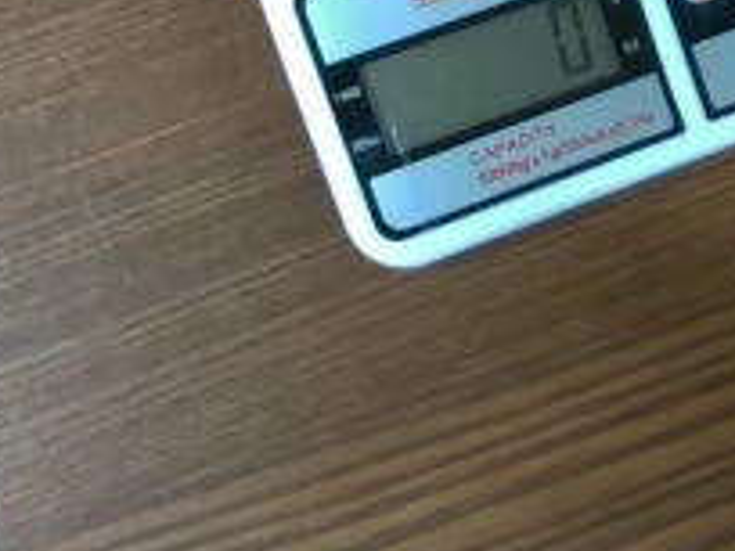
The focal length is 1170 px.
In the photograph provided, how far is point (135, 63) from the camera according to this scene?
257 mm

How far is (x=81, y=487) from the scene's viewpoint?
0.262 m

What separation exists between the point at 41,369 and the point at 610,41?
137mm

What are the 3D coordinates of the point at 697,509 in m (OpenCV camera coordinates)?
(0.074, 0.052, 0.259)

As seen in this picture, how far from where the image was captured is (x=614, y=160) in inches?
9.43

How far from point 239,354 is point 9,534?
0.059m

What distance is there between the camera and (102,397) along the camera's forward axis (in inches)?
10.26

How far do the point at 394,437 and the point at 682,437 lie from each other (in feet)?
0.209

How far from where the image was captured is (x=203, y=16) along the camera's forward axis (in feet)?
0.841

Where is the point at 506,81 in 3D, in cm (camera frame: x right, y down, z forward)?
(2.9, -4.0, 23.7)

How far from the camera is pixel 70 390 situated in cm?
26.0

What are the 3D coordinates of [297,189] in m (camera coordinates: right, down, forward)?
(-0.014, -0.019, 0.258)

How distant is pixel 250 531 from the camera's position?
0.858 ft

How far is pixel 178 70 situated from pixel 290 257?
0.047 metres

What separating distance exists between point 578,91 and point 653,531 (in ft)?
0.325

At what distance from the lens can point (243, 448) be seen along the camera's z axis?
0.261m

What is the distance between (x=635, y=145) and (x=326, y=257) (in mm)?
71

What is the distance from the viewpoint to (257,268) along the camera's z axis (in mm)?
259
